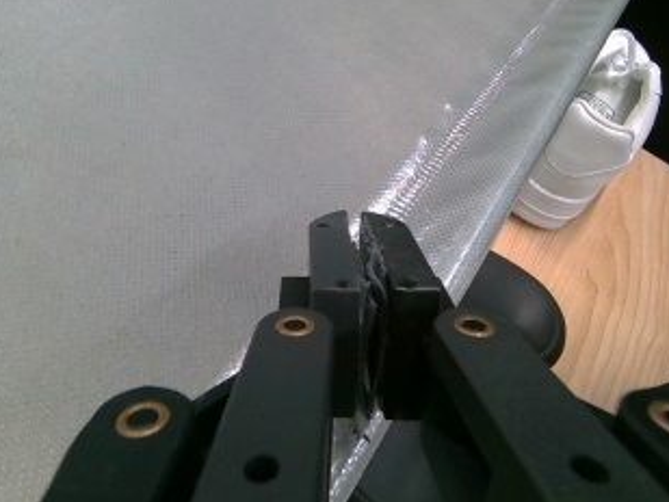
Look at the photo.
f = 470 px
Would you say the spot at pixel (628, 381) or the spot at pixel (412, 355) is farther from the camera? Answer: The spot at pixel (628, 381), it's more distant.
What's the depth to the spot at pixel (501, 236) in cm? Answer: About 39.5 centimetres.
please estimate depth for the spot at pixel (648, 167)
Measure in cm. Answer: Depth: 49.3 centimetres.
Camera-to-spot at pixel (501, 342) range in cm? Answer: That's 7.2 centimetres.
For my depth test, please say which of the spot at pixel (336, 310) and the spot at pixel (585, 366) is the farther object. Answer: The spot at pixel (585, 366) is the farther one.
